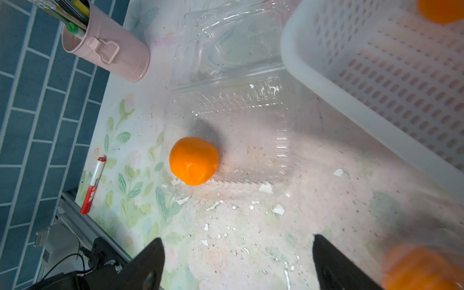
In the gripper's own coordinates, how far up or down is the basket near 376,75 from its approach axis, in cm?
Move 7.4 cm up.
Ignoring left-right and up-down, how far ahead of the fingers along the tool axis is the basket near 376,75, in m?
Estimated 0.168 m.
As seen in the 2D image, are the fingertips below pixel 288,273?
No.
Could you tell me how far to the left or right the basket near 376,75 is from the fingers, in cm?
About 18.3 cm to the right.
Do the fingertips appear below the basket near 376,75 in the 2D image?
Yes.
